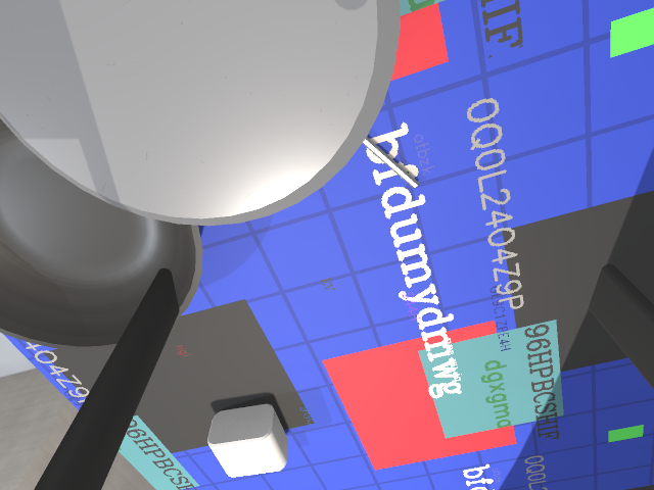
Relative to the camera, the bowl at column 79, row 257 is deeper than the spot at pixel column 649, row 133 by 3.0 cm.
Between the spot at pixel column 325, row 440 and the plug at column 248, row 440, the one lying at greater depth is the spot at pixel column 325, row 440.
When the spot at pixel column 556, row 285 and the spot at pixel column 498, row 455 are compared by camera distance, the farther is the spot at pixel column 498, row 455.
